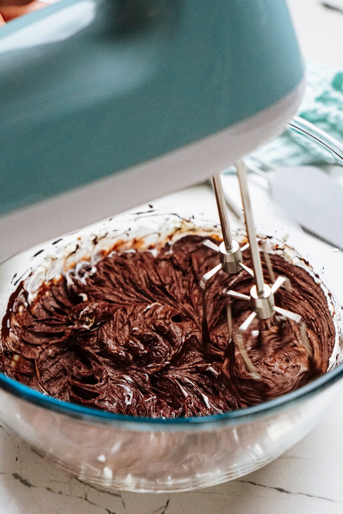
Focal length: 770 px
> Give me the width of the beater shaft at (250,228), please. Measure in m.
0.005 meters.
